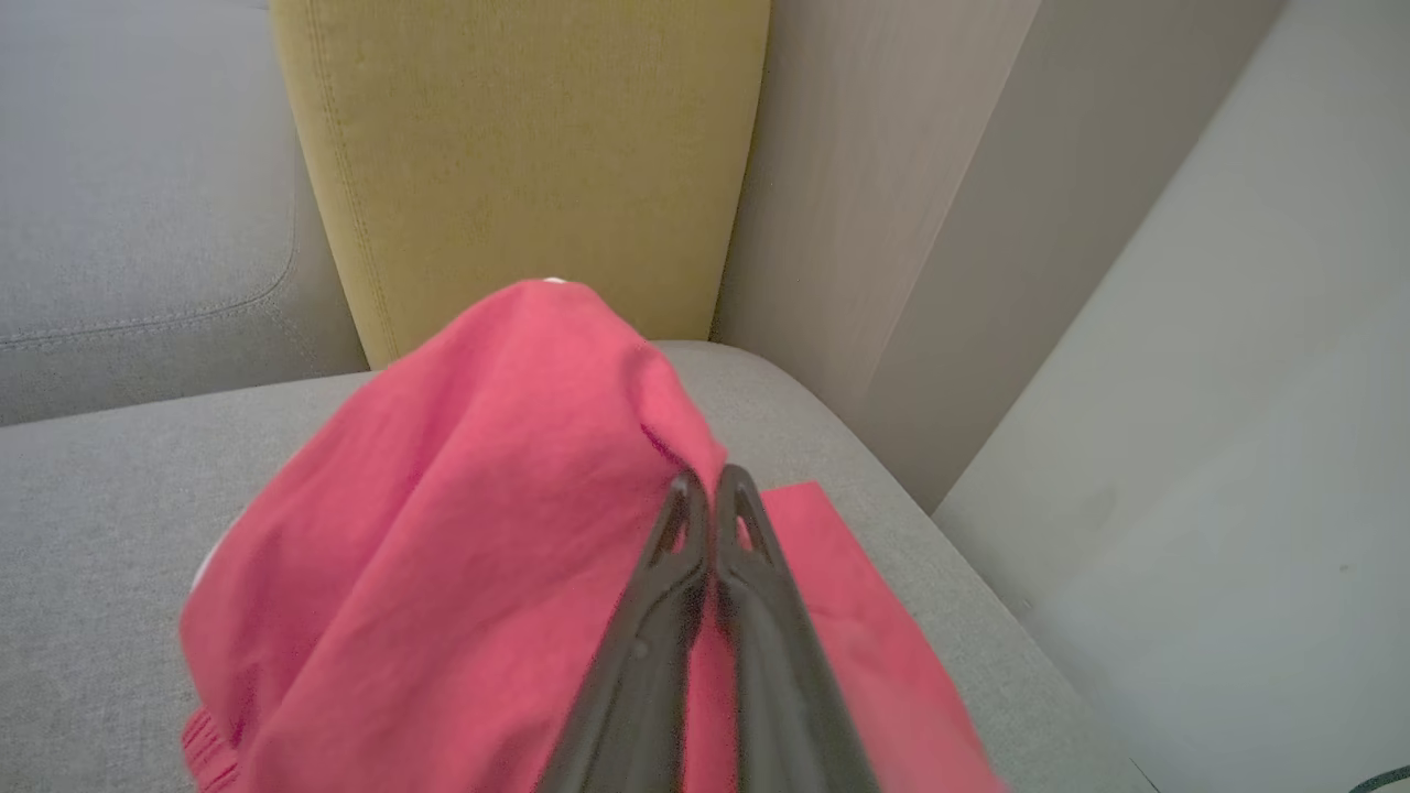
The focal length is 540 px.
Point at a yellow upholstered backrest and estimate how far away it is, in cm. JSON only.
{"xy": [525, 128], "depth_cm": 32.5}
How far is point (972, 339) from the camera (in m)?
0.41
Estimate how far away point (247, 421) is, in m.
0.27
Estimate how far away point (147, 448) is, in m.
0.25
